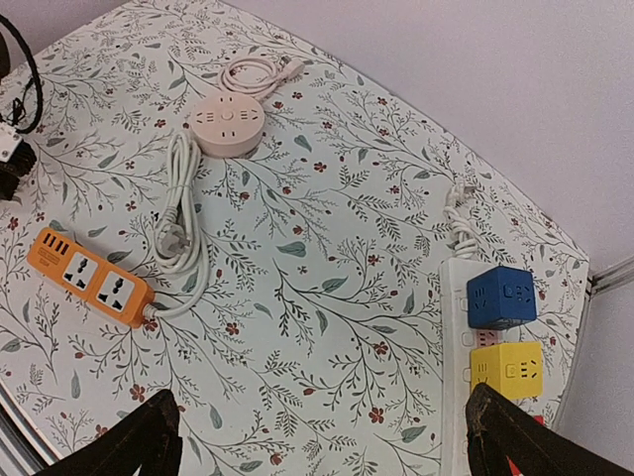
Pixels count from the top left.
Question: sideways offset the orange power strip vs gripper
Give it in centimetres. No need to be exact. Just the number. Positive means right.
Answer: -20

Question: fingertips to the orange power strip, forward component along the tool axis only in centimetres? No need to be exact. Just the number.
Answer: 18

